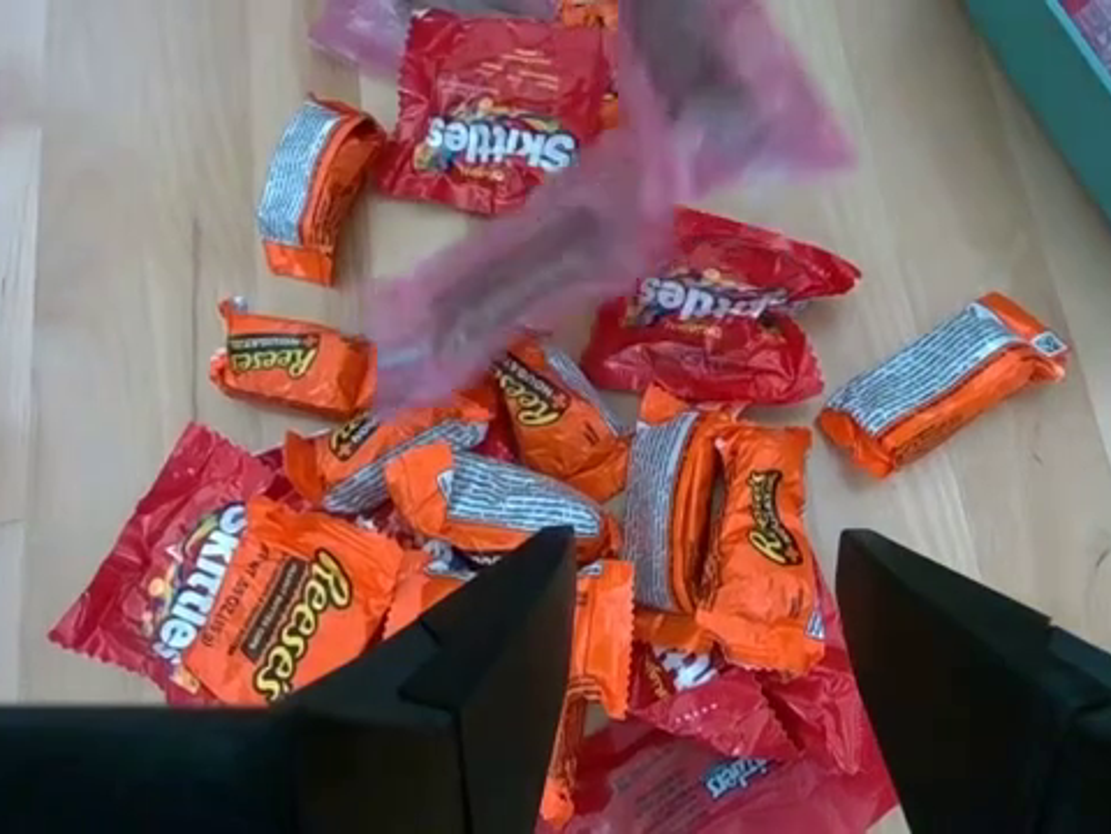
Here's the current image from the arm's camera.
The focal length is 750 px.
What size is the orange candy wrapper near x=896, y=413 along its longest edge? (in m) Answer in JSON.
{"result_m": 0.076}
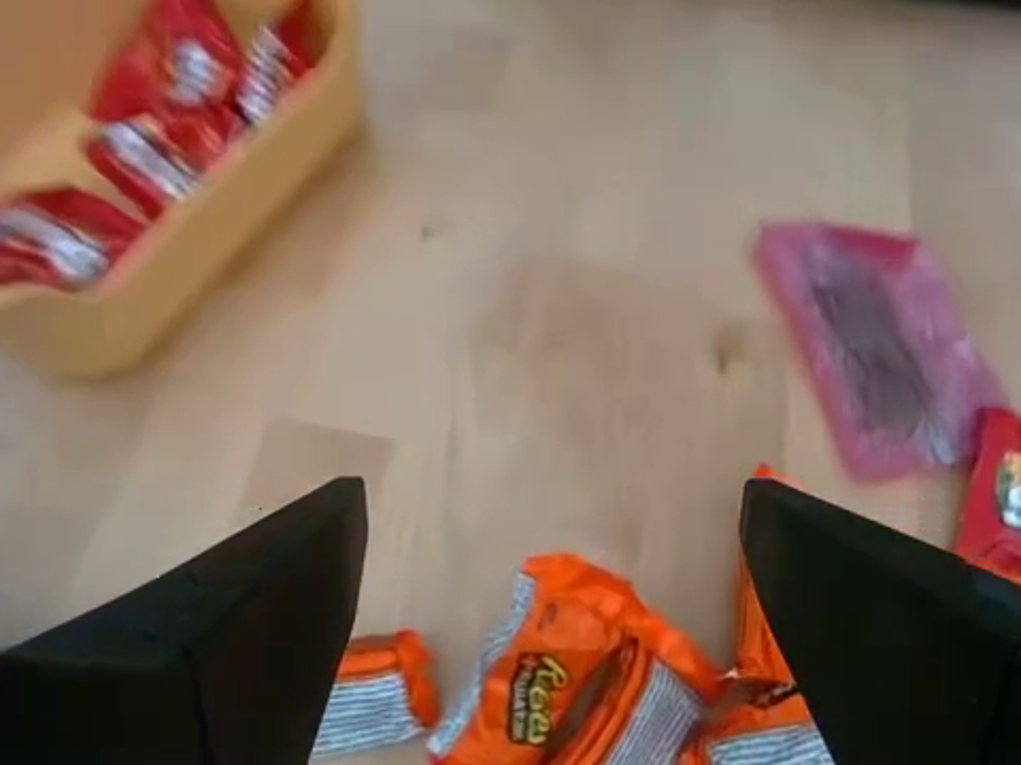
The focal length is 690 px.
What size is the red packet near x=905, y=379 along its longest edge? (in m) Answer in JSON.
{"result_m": 0.105}
